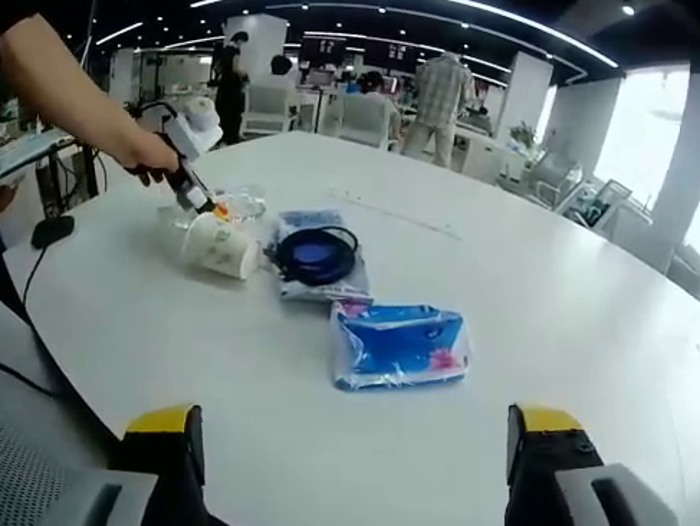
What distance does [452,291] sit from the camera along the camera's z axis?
409 mm

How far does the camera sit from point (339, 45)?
2.907 meters

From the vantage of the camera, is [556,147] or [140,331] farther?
[556,147]

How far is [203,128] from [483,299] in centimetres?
45.1

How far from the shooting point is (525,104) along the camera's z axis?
430.0cm

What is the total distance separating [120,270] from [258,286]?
20.4 cm

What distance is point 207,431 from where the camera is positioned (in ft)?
0.628

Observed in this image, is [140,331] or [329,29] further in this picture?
[329,29]

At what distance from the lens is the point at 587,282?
0.526m

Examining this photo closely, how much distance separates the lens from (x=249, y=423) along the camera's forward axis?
20.8 cm

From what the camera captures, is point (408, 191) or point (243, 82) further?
point (243, 82)

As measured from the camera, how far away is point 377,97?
88.68 inches

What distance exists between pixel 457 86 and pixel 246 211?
102.63 inches

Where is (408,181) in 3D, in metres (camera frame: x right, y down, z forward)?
(0.165, -0.230, 0.820)

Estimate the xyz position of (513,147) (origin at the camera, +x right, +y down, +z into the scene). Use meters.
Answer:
(1.883, -1.365, 2.957)

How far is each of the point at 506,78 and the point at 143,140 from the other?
20.930 feet

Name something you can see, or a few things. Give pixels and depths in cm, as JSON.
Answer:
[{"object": "cup", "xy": [222, 246], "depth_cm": 32.4}, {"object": "blue bowl", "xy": [318, 253], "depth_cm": 39.7}, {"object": "bottle", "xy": [243, 206], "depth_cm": 45.6}, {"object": "round white table", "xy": [564, 315], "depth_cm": 40.4}, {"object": "blue tissue pack", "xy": [401, 344], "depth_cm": 27.3}]

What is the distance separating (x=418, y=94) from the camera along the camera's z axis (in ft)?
8.100
